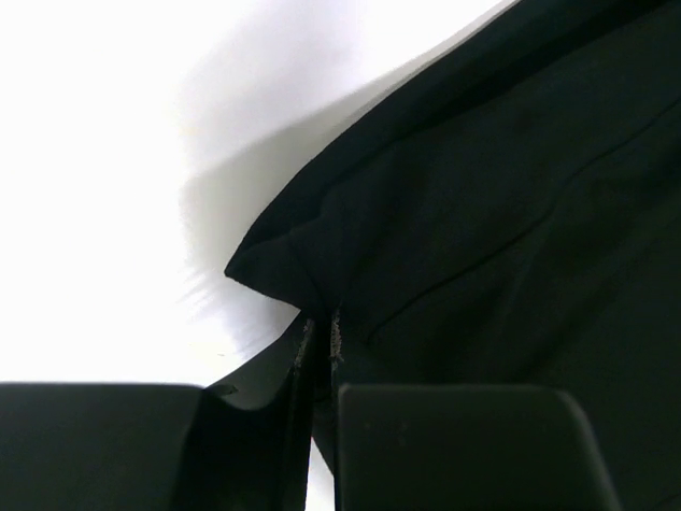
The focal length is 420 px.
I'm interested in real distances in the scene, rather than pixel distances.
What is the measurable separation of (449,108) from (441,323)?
0.280 ft

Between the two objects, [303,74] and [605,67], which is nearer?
[303,74]

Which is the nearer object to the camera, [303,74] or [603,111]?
[303,74]

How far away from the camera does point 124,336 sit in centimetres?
15.5

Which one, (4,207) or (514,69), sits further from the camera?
(514,69)

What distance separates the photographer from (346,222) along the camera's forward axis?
15.2 centimetres

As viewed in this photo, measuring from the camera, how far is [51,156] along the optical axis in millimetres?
131

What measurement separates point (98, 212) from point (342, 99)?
0.091 m

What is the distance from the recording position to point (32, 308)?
0.144 metres

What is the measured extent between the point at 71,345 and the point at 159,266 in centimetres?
4.4

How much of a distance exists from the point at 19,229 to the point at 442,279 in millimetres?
150

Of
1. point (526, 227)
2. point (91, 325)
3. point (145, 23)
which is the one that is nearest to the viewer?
point (145, 23)

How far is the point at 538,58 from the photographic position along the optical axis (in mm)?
157

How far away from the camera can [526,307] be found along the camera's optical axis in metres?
0.185

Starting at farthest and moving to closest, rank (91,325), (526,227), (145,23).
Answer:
(526,227) > (91,325) > (145,23)

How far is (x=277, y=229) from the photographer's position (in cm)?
14.9

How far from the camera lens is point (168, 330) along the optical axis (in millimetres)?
159

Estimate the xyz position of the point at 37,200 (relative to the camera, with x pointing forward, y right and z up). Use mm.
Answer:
(134, -96, 17)

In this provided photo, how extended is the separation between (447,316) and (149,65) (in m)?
0.141

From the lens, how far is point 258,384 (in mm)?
77

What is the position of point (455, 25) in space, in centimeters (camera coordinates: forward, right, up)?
(14.8, 4.1, 8.1)

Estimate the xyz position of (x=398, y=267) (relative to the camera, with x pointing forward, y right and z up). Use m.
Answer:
(0.166, 0.023, -0.005)

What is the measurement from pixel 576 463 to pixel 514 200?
0.152 meters
